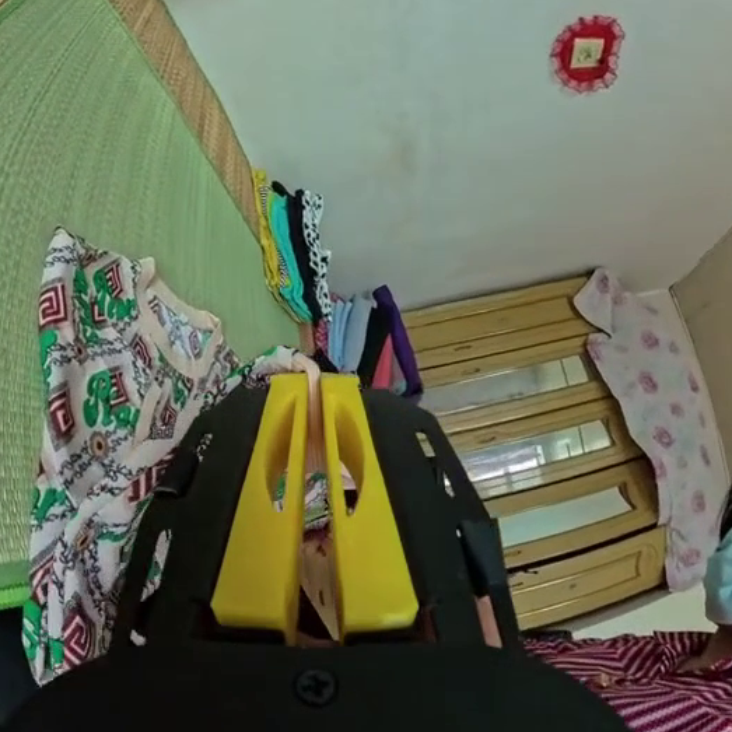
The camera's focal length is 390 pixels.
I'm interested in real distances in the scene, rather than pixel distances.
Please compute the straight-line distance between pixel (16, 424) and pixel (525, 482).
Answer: About 2.31 m.
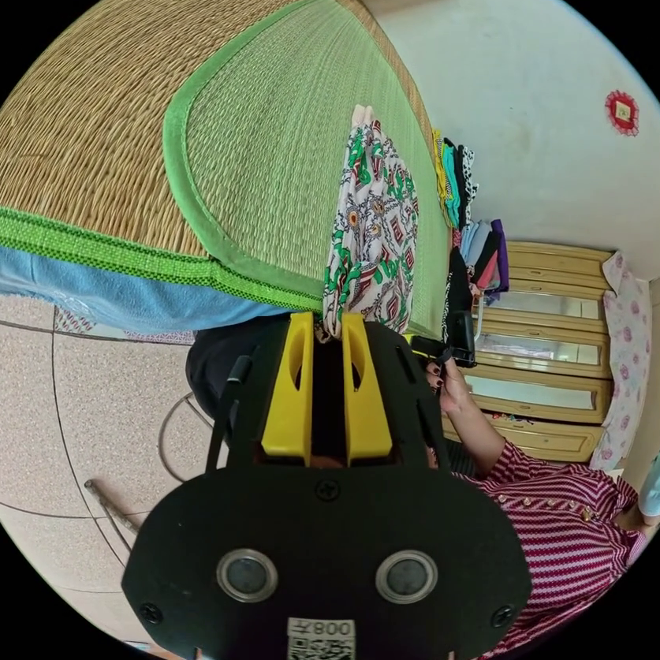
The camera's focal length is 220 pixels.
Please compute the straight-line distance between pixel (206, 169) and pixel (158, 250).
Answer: About 0.07 m.
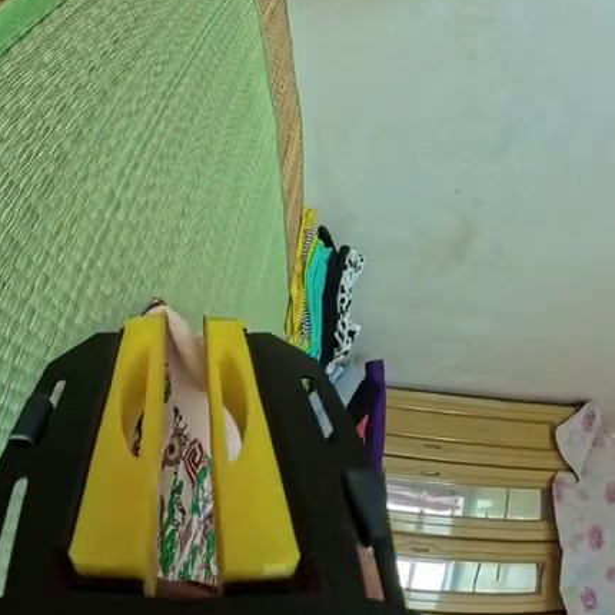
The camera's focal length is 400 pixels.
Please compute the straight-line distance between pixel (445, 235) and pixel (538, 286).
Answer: About 0.50 m.
